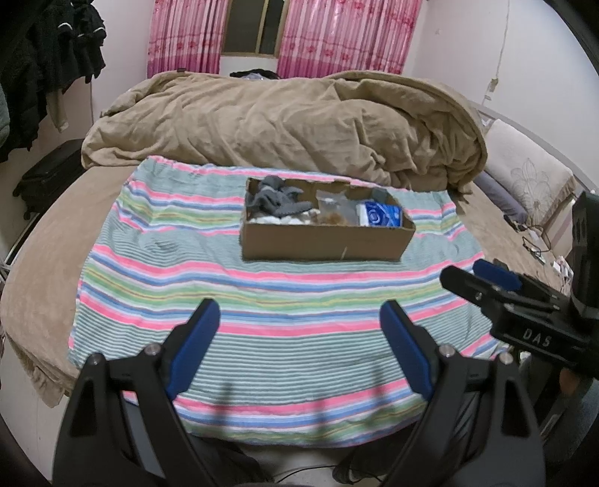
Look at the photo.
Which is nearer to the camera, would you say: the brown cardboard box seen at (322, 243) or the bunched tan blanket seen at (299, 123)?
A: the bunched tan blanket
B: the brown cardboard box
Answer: B
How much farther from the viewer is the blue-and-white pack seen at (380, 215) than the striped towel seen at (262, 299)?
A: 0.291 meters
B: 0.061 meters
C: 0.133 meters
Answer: B
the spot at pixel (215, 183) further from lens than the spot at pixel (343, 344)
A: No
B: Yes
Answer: B
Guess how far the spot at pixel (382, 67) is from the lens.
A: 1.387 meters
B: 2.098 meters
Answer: B
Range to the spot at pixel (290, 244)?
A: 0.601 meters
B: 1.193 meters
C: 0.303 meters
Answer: C
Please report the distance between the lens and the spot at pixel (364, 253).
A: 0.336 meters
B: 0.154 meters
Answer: A
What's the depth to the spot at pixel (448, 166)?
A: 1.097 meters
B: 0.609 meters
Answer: B
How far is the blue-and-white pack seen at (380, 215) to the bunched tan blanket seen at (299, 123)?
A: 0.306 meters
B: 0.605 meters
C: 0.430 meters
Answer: A
